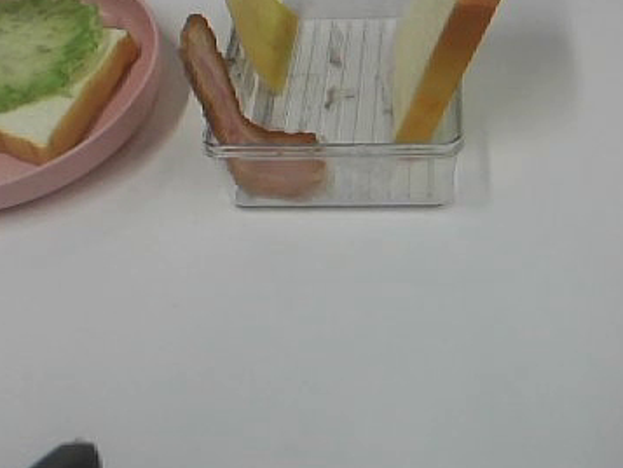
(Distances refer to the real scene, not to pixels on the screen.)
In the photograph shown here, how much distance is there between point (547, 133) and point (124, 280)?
9.84 inches

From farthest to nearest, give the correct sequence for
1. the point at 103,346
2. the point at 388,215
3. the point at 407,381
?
the point at 388,215 → the point at 103,346 → the point at 407,381

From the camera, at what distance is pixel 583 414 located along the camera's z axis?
1.241 ft

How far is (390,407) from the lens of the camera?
0.391 meters

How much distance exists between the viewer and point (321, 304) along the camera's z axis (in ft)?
1.426

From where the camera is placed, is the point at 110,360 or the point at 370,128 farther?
the point at 370,128

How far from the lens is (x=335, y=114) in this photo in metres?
0.528

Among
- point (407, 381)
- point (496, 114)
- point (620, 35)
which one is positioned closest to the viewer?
point (407, 381)

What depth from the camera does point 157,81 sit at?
53.9 centimetres

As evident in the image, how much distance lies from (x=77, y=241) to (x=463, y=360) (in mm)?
219

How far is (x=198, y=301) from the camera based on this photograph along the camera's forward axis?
0.445 m

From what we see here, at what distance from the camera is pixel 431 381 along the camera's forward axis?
1.305 feet

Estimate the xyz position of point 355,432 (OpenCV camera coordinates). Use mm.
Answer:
(19, 88, 385)

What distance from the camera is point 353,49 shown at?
569mm

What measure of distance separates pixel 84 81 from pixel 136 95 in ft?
0.136

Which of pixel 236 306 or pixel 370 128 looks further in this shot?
pixel 370 128

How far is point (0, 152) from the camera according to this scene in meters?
0.526

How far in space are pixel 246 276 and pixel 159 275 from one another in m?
0.046

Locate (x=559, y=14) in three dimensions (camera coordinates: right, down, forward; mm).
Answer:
(162, -143, 571)

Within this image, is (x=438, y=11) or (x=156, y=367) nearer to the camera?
(x=156, y=367)

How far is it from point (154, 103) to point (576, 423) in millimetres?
323

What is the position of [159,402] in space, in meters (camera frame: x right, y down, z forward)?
(-0.070, 0.078, 0.407)

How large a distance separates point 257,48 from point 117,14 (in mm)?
115
